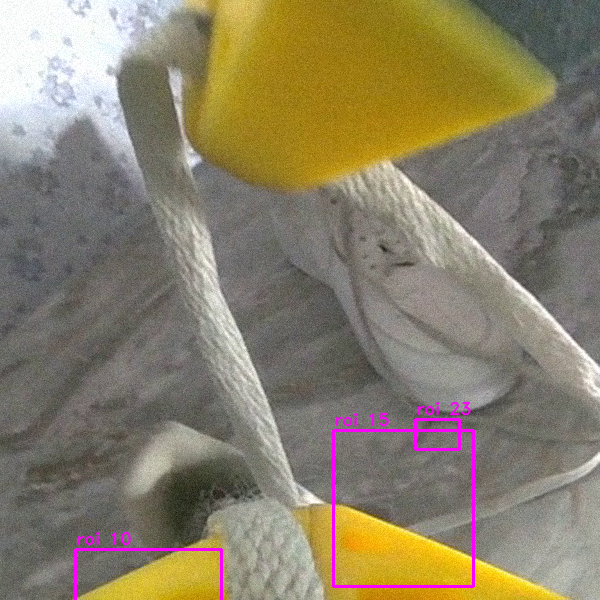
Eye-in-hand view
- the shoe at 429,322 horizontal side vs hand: Right.
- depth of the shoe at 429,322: 0.439 m.
